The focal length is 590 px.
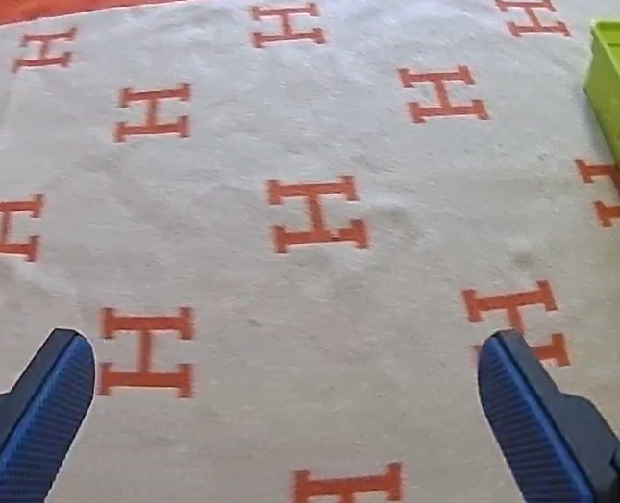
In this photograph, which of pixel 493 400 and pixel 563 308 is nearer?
pixel 493 400

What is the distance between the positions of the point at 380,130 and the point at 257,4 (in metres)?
0.140

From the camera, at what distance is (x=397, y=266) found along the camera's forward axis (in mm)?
290

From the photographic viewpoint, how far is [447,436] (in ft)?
0.819

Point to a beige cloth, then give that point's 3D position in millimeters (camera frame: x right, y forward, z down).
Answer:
(207,160), at (-57, 323, -50)

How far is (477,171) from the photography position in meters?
0.314

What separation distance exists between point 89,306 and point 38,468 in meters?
0.205

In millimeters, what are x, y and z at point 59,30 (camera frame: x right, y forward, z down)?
(-185, 384, -159)

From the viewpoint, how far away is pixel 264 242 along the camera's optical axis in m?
0.299

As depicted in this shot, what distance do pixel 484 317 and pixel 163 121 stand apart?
0.696 feet

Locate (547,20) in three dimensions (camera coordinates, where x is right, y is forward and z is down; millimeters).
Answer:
(171, 373, -159)

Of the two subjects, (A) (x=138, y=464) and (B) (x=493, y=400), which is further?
(A) (x=138, y=464)

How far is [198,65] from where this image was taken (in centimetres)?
36.0

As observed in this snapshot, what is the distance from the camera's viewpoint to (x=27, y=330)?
277 millimetres

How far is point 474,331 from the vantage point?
10.69 inches

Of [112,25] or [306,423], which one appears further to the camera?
[112,25]

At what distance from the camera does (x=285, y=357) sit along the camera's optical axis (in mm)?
270

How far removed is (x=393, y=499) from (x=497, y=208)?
15.8 cm
